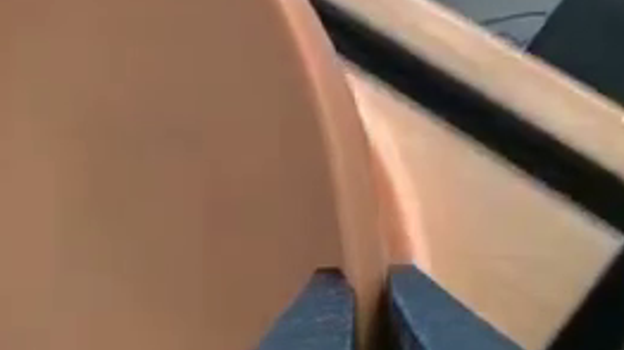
Relative to the camera, the spot at [558, 163] sits at a depth of 0.321 m.
The straight-line distance between the spot at [8, 96] and the spot at [401, 334] is 0.134 m.
The real-world distance between the spot at [248, 125] and the spot at [27, 260] is approximately 0.077 m.
Along the camera's viewing axis, the spot at [248, 125] is 0.135 m out.
Looking at the spot at [401, 334] and the spot at [165, 329], what sits nearer the lens is the spot at [401, 334].
The distance from the camera to the spot at [8, 96] comes out to 0.184 m.
